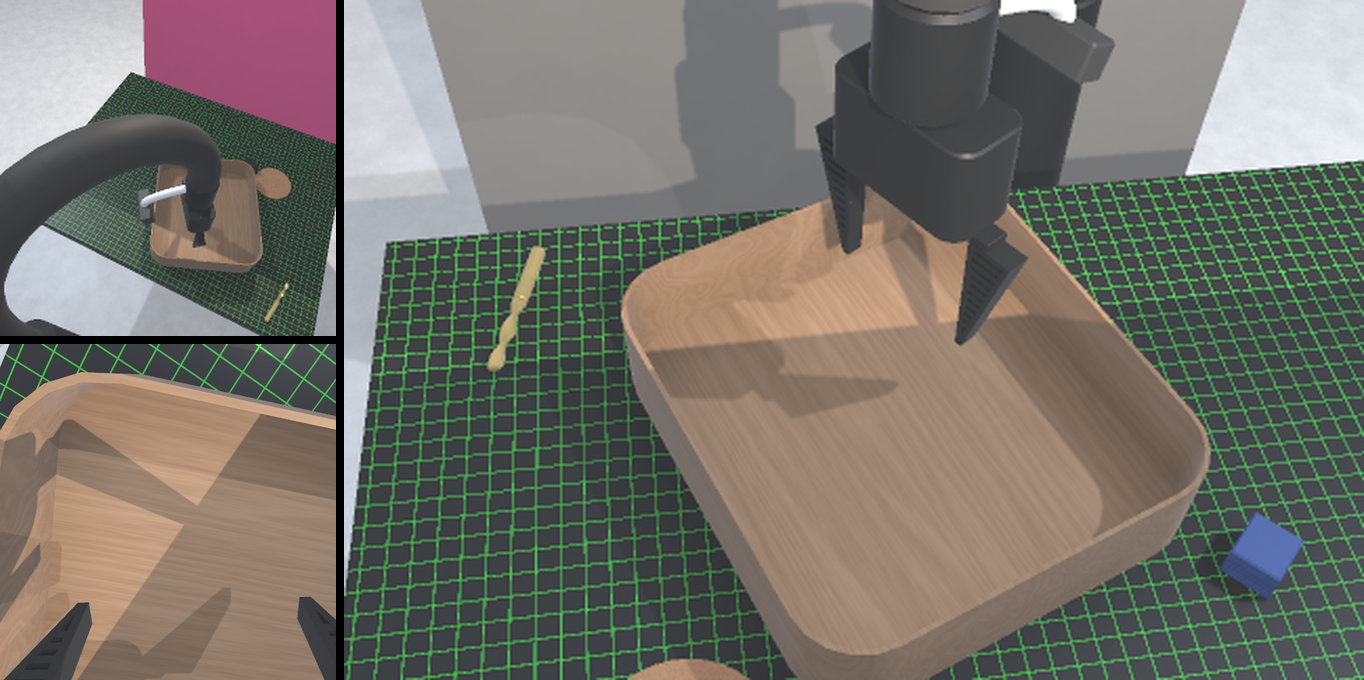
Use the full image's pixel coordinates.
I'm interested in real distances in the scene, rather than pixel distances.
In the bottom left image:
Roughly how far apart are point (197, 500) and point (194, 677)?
121 mm

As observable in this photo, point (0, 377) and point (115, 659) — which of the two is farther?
point (115, 659)

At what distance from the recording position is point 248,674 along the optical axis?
0.220 metres

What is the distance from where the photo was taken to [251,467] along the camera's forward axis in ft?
0.554

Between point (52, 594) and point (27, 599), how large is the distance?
0.113 feet

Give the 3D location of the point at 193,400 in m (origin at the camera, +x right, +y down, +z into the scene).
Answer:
(0.012, -0.052, 0.158)

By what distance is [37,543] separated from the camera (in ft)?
0.543

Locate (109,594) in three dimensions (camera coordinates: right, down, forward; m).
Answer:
(-0.034, 0.047, 0.200)

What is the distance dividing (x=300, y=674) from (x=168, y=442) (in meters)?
0.172

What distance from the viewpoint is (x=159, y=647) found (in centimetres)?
21.4

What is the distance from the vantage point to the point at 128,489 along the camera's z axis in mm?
176

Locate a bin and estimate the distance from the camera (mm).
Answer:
(202, 534), 184 mm

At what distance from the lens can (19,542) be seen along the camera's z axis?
144 millimetres

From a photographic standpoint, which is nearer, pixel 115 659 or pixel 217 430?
pixel 217 430

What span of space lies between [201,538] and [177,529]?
1.4 cm

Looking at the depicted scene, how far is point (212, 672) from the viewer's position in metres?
0.220

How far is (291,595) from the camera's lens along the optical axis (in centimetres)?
19.6
